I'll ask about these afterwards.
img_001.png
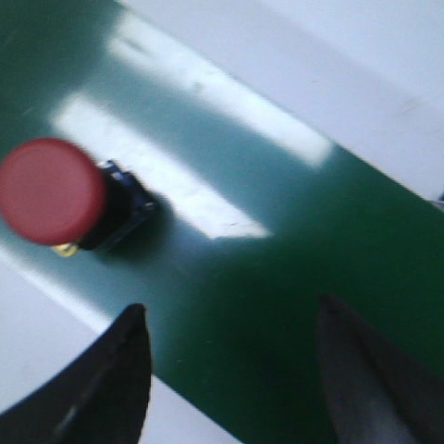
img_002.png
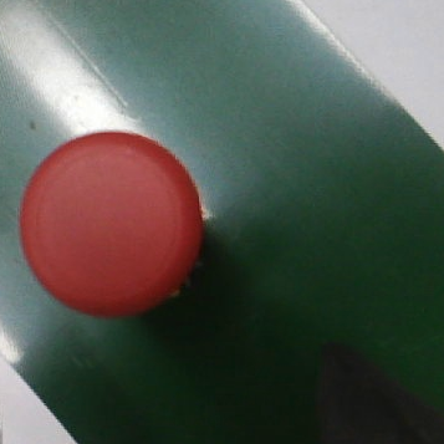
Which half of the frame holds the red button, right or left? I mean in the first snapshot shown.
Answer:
Left.
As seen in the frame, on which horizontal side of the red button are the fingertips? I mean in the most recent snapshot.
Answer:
Right.
